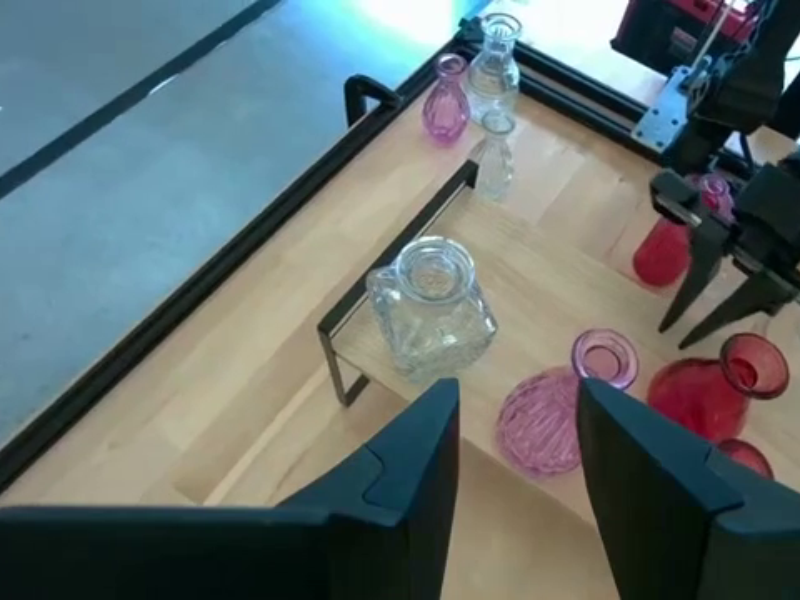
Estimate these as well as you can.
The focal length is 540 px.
required lateral move for the red vase at <704, 390>	Right
depth reading for the red vase at <704, 390>	0.35m
